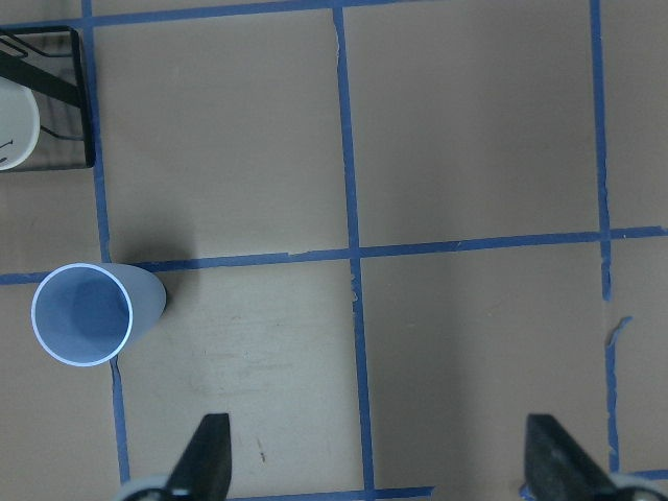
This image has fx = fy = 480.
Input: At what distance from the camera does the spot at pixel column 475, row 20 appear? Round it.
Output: 46 cm
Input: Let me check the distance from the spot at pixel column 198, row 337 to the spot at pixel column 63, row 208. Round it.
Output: 18 cm
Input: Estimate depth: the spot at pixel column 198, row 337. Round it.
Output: 47 cm
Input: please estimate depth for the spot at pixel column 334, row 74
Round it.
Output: 46 cm
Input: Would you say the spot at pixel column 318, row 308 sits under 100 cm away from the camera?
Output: Yes
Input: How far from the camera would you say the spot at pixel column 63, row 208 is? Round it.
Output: 47 cm
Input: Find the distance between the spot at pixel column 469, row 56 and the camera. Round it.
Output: 46 cm
